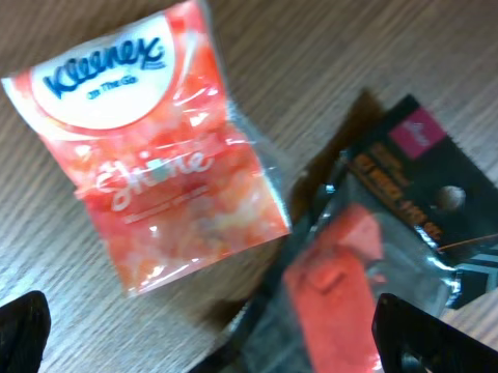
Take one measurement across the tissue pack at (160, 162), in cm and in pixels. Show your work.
True span ≈ 6.5 cm
Opposite edges: (101, 37), (209, 264)
Apparent span = √((209 − 101)² + (264 − 37)²) = 251 px
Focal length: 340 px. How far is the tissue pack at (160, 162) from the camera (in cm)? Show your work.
Distance = focal length × true span ÷ apparent span = 340 × 6.5 ÷ 251 = 8.8 cm
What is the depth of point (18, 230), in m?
0.12
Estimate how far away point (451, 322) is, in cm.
14.3
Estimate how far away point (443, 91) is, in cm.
12.2
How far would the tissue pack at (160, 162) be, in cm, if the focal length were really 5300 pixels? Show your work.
Distance = focal length × true span ÷ apparent span = 5300 × 6.5 ÷ 251 = 137.3 cm
